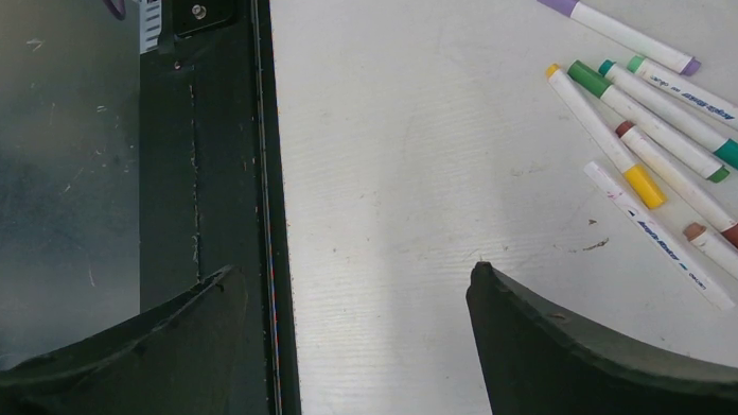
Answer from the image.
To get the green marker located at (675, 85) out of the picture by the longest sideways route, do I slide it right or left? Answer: left
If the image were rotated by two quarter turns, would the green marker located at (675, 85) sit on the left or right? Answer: left
